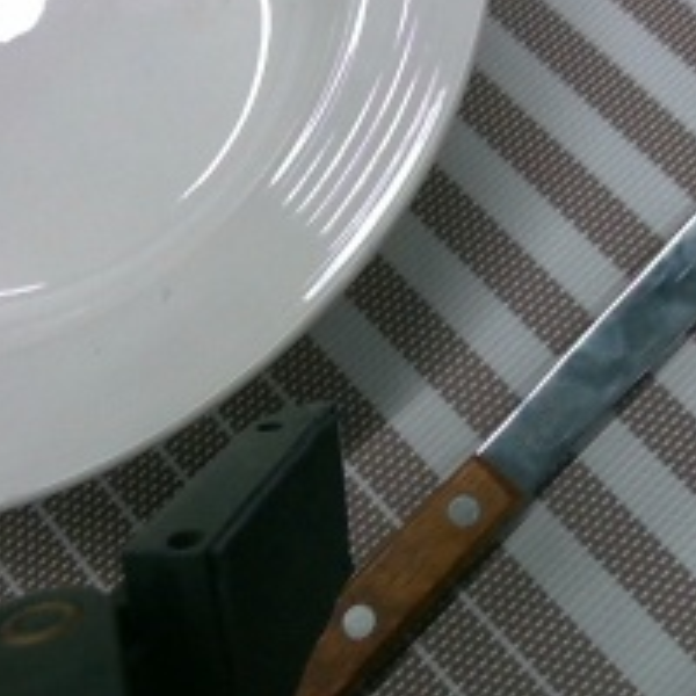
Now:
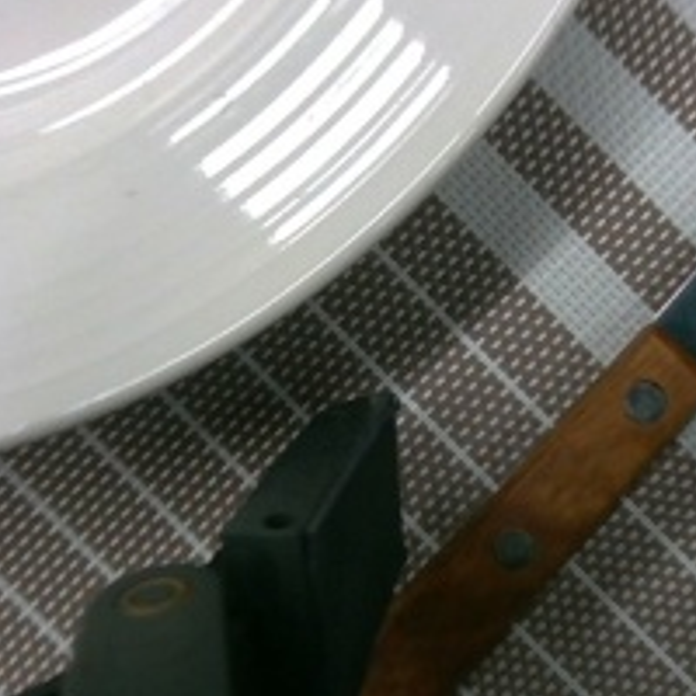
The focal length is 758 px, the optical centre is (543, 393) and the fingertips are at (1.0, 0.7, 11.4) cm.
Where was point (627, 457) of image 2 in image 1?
[448, 552]
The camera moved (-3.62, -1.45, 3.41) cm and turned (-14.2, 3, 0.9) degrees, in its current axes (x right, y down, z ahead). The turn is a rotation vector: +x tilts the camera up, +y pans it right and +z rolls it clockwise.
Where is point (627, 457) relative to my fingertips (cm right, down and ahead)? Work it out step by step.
Same point in image 1: (448, 552)
Lens distortion: small
Without the rotation = (448, 552) rotated by (14.2, -3, -0.9) degrees = (411, 364)
Disparity in x = 411 - 627 = -216 px
Pixels from centre = 411 - 543 = -132 px
Depth = (focal length * move right - pixels from centre * move ahead) / disparity = (758 * (-3.62) - (-132) * 3.41) / (-216) = (-2743.96 - (-450.12)) / (-216) = -2293.84 / (-216) = 10.6 cm
Right of the camera = (x - centre x) * depth / focal length = (627 - 543) * 10.6 / 758 = 1.2 cm
Down from the camera = (y - centre y) * depth / focal length = (457 - 393) * 10.6 / 758 = 0.9 cm
From the fingertips = (right, down, depth) - fingertips = (1.2, 0.9, 10.6) - (1.0, 0.7, 11.4) = (0.2, 0.2, -0.8) cm
Would closing now pinch that exact spot? yes
